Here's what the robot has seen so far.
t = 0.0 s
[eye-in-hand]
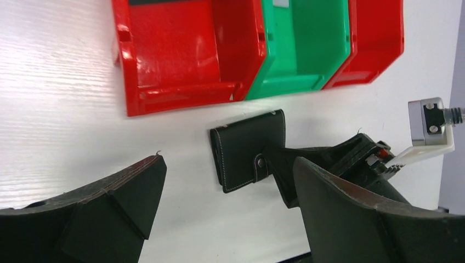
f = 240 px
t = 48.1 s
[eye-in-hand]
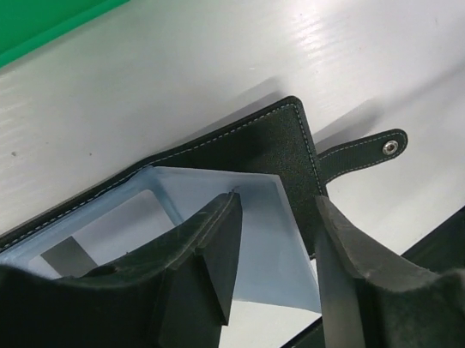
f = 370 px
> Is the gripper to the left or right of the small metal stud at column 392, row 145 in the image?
Left.
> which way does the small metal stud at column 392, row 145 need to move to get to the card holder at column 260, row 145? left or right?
Left.
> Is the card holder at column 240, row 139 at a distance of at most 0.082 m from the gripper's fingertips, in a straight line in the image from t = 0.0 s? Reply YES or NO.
NO.
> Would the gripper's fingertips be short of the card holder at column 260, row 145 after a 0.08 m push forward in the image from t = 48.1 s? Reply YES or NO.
NO.
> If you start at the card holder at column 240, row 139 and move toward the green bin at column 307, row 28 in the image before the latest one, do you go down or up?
Up.
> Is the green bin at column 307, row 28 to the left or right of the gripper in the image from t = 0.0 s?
Right.
